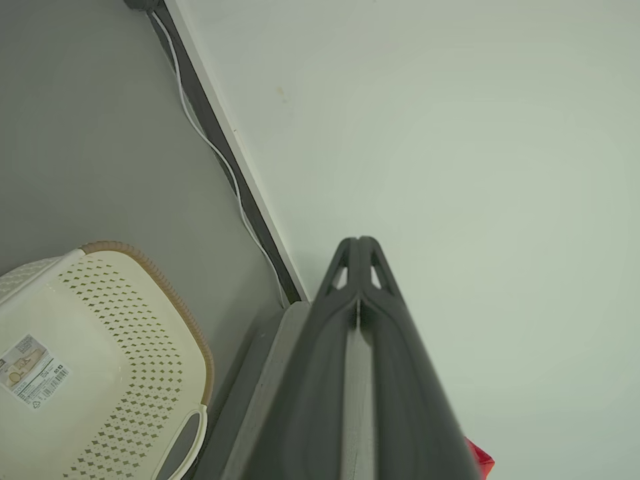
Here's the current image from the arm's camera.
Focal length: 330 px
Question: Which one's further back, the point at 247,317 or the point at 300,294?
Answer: point at 300,294

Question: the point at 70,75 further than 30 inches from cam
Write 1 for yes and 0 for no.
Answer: 0

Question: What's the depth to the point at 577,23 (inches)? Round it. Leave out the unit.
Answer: 17

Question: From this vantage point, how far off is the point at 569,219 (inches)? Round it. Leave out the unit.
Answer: 25

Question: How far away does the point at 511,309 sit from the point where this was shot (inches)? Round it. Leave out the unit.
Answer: 31

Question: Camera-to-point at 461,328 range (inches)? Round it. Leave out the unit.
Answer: 35

